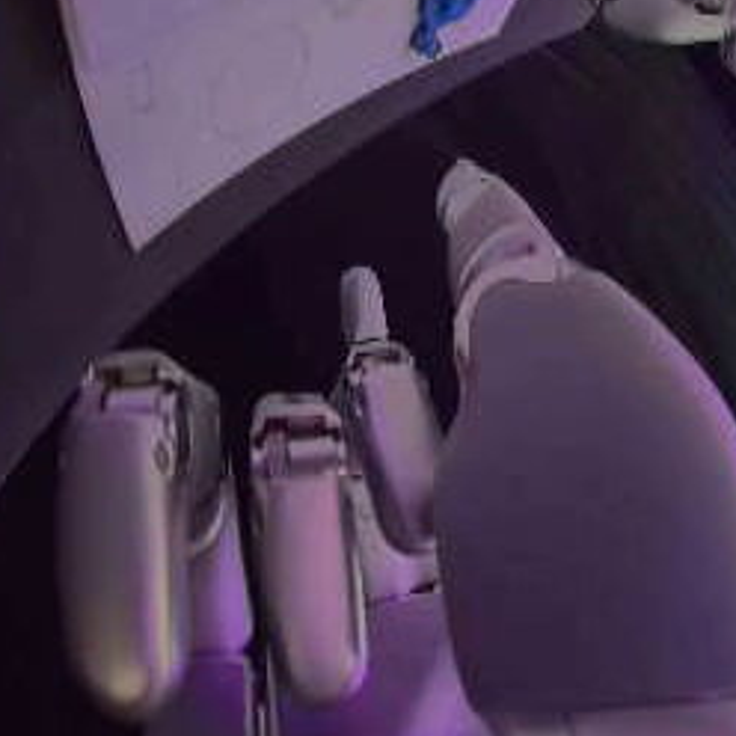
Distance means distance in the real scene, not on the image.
Q1. For the log: distance between the spot at pixel (143,108) and the spot at pixel (224,51)?
A1. 0.042 metres

Q2. Compare the depth of the spot at pixel (117,298) and the spot at pixel (224,51); which is closer to the camera?
A2. the spot at pixel (224,51)

Q3. depth of the spot at pixel (155,81)
A3. 0.145 metres

Q4. Please report the distance between the lens and the spot at pixel (336,13).
A4. 0.194 metres

